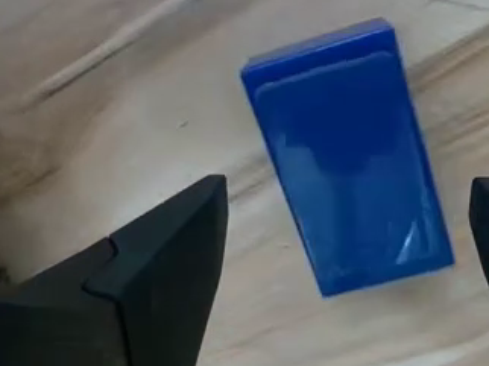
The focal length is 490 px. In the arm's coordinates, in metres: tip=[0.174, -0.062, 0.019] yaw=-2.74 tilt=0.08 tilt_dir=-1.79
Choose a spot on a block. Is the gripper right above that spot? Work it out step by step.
Block: at (325, 87)
Going straight down, the gripper lands at: (343, 191)
Error right in the image ≈ -0.004 m
Error up in the image ≈ 0.026 m
Image right, in the arm's axes = (cos(yaw), sin(yaw)) = (cos(-2.74), sin(-2.74)) = (-0.920, -0.391)
Image up, in the arm's axes = (-sin(yaw), cos(yaw)) = (0.391, -0.920)
Move = error right × image right + error up × image up = -0.004 × (-0.920, -0.391) + 0.026 × (0.391, -0.920) = (0.014, -0.022) m
Goal = tip + move = (0.174, -0.062) + (0.014, -0.022) = (0.188, -0.084) m
Length of the move = √(0.014² + (-0.022)²) = 0.026 m
Lined up (within 0.02 m)? 0.026 ≥ 0.02, so no
